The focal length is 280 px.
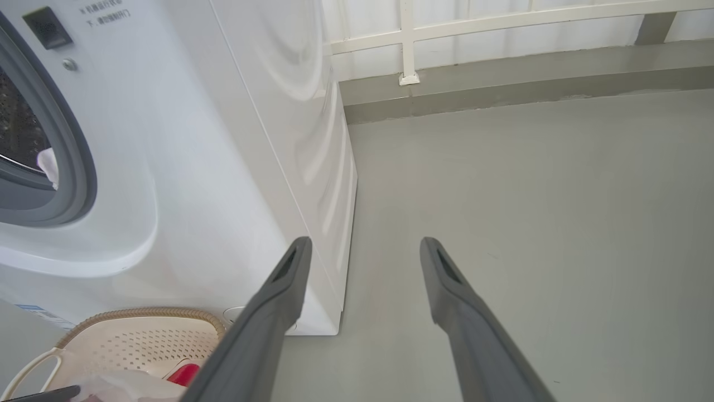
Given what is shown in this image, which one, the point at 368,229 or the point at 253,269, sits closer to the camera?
the point at 253,269

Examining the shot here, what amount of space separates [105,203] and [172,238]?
8.3cm

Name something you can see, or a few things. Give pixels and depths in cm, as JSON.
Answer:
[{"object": "white railing", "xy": [407, 51], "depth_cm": 97.3}]

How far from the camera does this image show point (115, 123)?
0.211m

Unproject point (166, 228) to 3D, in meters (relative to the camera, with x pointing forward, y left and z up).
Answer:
(0.271, 0.190, -0.004)

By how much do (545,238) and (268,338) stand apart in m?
0.626

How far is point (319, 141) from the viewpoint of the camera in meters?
0.417

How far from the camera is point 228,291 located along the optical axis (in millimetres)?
359

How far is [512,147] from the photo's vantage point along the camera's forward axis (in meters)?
0.770

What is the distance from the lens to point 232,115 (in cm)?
19.8

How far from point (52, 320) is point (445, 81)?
4.112ft

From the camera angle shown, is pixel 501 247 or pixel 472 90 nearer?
pixel 501 247

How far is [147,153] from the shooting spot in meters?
0.209

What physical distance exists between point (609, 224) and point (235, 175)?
695 millimetres

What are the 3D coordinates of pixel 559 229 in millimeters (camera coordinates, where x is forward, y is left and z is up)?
(553, -417, -12)

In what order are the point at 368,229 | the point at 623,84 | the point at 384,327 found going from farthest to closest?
the point at 623,84, the point at 368,229, the point at 384,327

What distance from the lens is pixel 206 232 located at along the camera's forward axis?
274mm

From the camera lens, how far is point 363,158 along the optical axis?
2.826ft
